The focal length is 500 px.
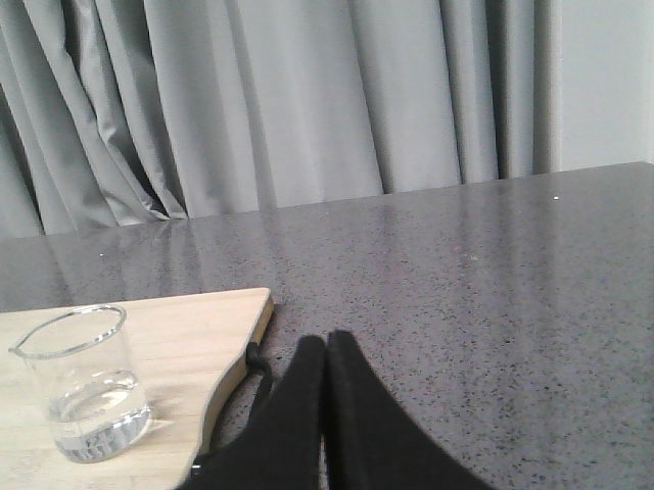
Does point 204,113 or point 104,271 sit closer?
point 104,271

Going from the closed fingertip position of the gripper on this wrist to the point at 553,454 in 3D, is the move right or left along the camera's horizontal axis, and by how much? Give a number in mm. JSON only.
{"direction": "right", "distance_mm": 99}

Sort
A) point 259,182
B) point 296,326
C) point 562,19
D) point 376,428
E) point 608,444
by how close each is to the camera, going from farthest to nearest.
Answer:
1. point 259,182
2. point 562,19
3. point 296,326
4. point 608,444
5. point 376,428

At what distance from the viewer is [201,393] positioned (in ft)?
0.91

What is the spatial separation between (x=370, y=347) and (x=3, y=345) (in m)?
0.28

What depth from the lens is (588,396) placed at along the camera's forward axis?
10.20 inches

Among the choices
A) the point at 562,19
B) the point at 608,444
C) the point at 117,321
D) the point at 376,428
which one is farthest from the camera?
the point at 562,19

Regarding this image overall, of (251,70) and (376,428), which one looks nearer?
(376,428)

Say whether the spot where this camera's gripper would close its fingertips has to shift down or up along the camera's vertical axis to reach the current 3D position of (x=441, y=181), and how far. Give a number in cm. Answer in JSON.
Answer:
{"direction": "up", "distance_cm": 10.7}

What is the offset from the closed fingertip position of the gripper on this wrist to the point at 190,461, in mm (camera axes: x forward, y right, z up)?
(113, -65, -72)

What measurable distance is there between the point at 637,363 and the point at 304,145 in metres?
0.53

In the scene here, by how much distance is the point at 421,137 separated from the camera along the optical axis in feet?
2.28

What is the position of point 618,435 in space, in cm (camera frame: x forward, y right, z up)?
(23.1, 13.2, -9.2)

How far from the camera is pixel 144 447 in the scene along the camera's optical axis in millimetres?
243

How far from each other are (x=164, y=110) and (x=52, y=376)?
0.53m

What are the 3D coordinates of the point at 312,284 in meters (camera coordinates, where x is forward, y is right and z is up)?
(0.448, -0.017, -0.045)

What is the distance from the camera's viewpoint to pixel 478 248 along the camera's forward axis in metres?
0.47

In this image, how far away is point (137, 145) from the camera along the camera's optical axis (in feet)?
2.32

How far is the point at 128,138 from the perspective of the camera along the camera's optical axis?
27.94 inches

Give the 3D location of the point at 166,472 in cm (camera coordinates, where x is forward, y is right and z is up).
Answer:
(22.5, -7.4, -10.6)

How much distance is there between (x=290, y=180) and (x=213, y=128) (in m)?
0.13

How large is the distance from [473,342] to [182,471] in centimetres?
18.8

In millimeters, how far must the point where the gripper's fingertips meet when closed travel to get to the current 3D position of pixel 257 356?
211

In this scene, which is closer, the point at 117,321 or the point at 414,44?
the point at 117,321

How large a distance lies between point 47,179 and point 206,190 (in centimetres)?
23.7

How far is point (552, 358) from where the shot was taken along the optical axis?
0.29 meters

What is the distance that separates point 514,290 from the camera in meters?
0.38
